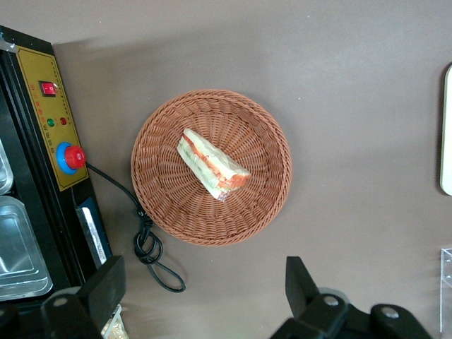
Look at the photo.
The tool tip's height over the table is 397 millimetres.
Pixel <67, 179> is 84 millimetres above the table.
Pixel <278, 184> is 47 millimetres above the table.
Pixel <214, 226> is 28 millimetres above the table.
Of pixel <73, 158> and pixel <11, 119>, pixel <11, 119> is higher.
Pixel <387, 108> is 0 millimetres above the table.
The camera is 542 millimetres above the table.
